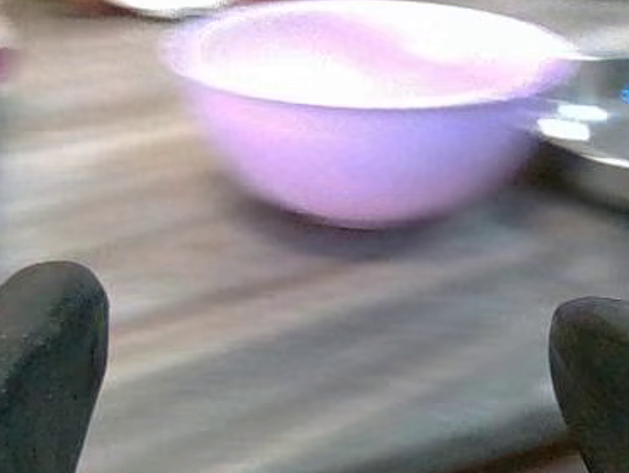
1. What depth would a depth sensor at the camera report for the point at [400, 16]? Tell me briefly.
Depth: 12.6 in.
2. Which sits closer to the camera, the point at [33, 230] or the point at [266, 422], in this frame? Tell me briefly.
The point at [266, 422], it seems.
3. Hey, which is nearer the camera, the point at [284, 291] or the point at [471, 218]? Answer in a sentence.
That would be the point at [284, 291].
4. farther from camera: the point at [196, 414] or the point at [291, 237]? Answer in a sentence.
The point at [291, 237] is the more distant one.
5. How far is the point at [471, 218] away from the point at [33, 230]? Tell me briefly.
Around 6.8 in, point to point.
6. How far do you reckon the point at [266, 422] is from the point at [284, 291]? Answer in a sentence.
It's about 2.3 in.
